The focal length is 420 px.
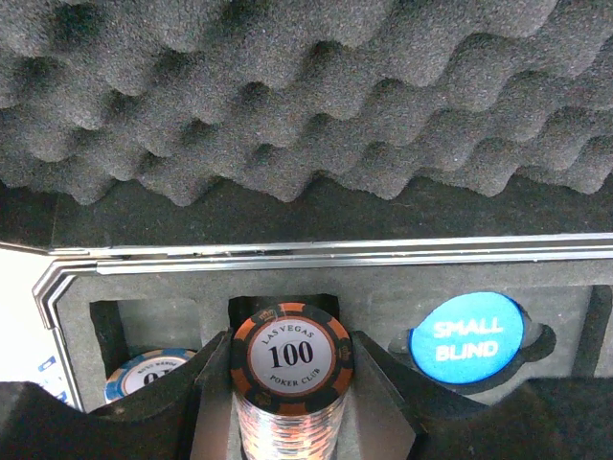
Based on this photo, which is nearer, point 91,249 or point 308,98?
point 308,98

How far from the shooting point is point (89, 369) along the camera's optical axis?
159 mm

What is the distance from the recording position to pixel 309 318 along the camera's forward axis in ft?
0.399

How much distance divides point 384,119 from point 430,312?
0.298 ft

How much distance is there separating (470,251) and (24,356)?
0.228m

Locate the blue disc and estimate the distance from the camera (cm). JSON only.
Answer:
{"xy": [465, 338], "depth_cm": 17.9}

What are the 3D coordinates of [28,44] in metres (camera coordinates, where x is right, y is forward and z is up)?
(-0.054, 0.079, 0.036)

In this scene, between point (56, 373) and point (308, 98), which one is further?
point (56, 373)

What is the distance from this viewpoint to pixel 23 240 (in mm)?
127

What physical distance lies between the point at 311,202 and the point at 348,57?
54mm

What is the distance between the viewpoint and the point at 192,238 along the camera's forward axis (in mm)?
135

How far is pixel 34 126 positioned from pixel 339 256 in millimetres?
97

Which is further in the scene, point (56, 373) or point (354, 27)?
point (56, 373)

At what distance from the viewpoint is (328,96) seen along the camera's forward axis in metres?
0.100

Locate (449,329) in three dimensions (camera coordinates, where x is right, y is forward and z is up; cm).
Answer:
(6.1, 17.7, -4.2)

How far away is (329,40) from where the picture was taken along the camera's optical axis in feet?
0.292

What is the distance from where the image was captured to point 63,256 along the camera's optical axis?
0.457ft

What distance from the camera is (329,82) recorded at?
9.7cm
